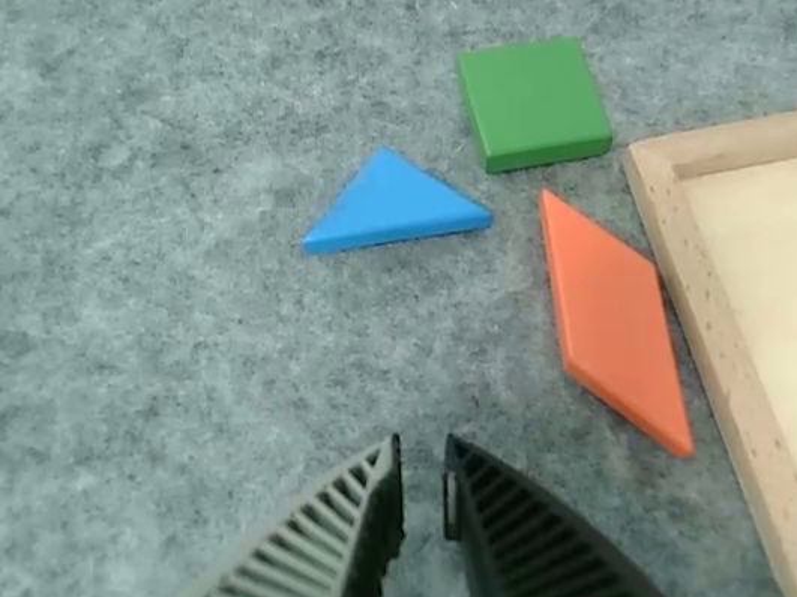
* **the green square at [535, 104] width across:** 34 mm.
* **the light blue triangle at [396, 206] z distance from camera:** 166 mm.
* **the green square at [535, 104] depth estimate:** 175 mm.
